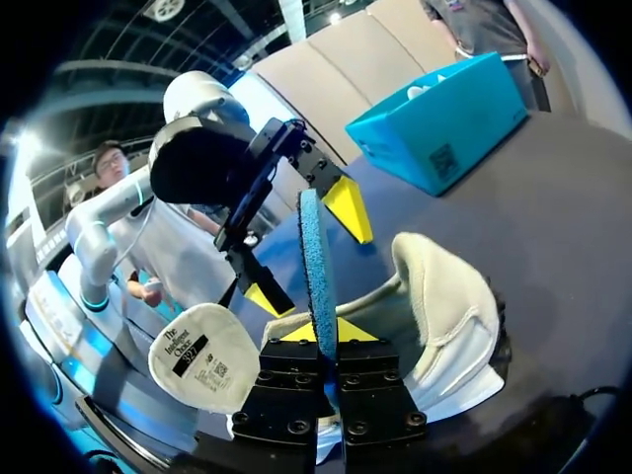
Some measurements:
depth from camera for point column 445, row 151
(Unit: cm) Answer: Roughly 24.0 centimeters from the viewpoint.
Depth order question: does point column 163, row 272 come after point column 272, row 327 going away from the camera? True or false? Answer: true
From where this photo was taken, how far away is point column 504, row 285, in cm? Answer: That's 13.0 centimeters.
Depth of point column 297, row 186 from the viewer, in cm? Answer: It's about 200.6 centimeters away.
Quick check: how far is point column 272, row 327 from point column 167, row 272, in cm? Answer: I'd say 84.8 centimeters.
